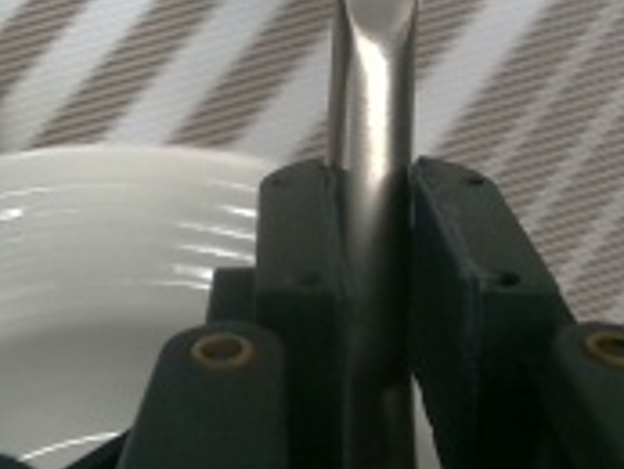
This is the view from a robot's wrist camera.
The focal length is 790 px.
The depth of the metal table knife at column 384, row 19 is 96 millimeters.
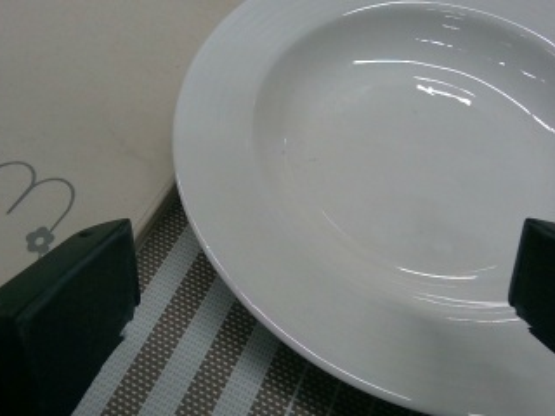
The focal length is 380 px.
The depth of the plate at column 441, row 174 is 166 millimeters.
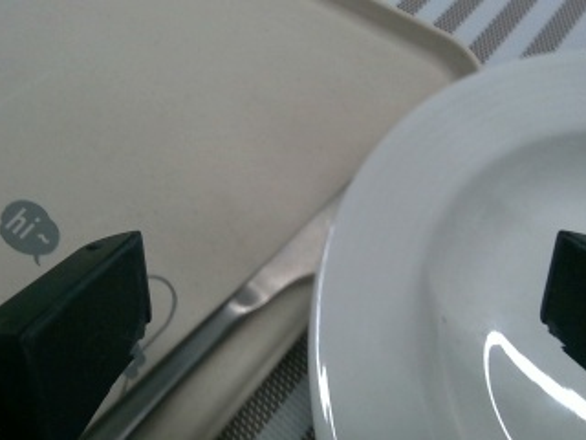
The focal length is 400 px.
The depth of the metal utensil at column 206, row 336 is 137 millimeters.
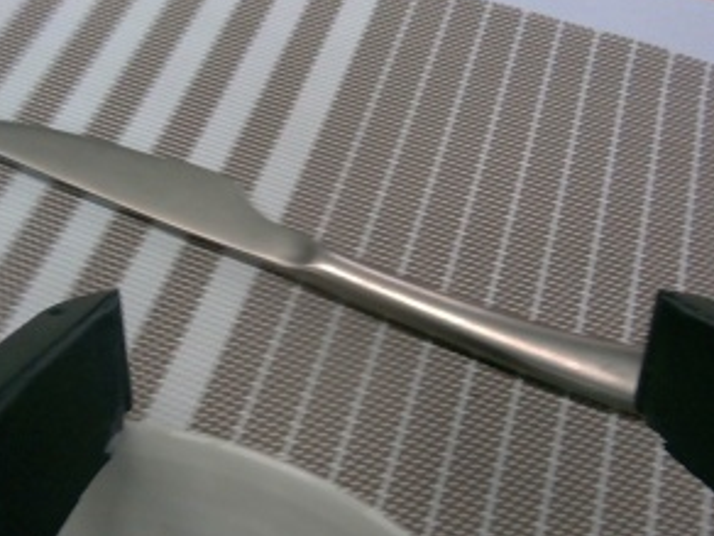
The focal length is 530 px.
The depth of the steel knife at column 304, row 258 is 147 millimeters.
